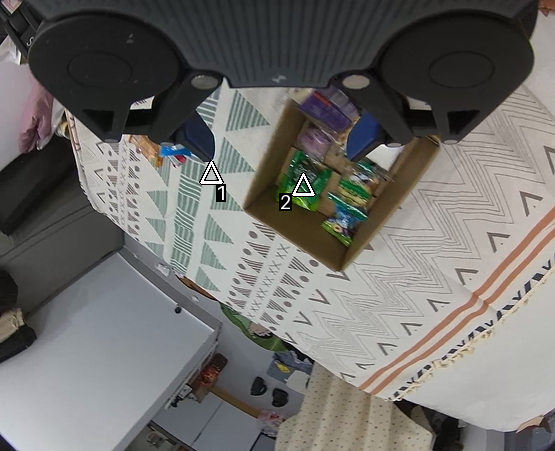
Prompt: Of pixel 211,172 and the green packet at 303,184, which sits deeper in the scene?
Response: pixel 211,172

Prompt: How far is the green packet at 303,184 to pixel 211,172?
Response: 19.2 centimeters

